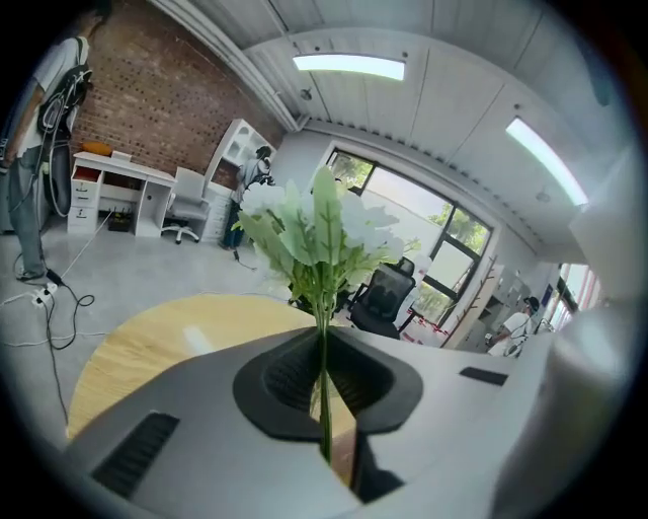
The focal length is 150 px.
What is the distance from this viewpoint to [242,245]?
2636 mm

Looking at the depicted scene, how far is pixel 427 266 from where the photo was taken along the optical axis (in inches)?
75.70

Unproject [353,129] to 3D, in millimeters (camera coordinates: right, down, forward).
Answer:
(615, -2353, 2362)

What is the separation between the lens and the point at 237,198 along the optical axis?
2043 mm

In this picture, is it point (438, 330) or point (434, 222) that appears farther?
point (434, 222)

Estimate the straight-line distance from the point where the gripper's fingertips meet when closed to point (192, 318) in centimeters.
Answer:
29.9

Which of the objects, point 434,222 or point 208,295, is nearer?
point 208,295

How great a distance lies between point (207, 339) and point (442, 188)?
331.1 centimetres

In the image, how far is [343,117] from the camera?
7.107 feet

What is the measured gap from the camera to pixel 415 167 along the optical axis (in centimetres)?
218.9

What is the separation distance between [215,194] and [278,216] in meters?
2.335

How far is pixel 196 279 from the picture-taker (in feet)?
4.289

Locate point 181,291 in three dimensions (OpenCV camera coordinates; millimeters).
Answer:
(-1255, 335, 1070)

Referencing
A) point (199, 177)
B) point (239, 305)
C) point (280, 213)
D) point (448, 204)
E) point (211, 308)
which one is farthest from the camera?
point (448, 204)

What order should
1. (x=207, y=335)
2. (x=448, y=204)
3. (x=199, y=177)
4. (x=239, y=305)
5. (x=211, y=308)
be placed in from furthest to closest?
(x=448, y=204) → (x=199, y=177) → (x=239, y=305) → (x=211, y=308) → (x=207, y=335)

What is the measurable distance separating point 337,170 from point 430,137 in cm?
182.2

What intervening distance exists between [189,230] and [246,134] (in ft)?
5.637

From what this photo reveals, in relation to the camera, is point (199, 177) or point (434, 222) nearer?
point (199, 177)

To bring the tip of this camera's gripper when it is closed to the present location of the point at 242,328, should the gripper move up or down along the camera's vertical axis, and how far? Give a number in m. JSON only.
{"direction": "down", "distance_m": 0.108}

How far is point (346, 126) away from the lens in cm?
239.2

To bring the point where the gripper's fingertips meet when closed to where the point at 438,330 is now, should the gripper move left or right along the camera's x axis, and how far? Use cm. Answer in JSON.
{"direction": "right", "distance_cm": 180.2}

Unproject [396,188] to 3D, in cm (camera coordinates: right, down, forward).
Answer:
(143.2, -126.3, 260.1)

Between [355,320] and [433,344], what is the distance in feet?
5.164

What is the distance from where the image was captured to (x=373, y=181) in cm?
272.3

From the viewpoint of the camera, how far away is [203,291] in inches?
48.55

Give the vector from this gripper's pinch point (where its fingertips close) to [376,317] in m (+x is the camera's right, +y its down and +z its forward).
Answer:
(0.564, 0.608, 1.359)

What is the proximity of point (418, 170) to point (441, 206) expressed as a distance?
0.803m
